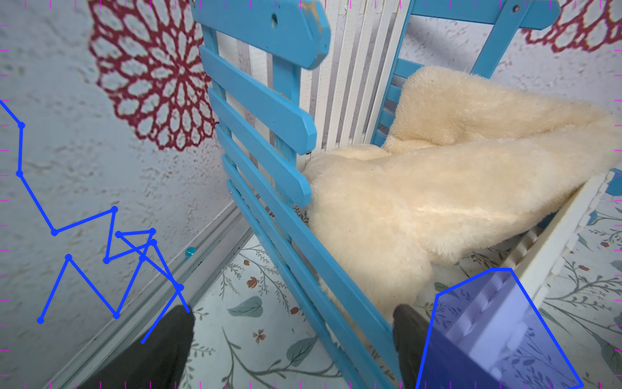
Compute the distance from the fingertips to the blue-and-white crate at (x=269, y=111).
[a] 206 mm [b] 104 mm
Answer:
[b]
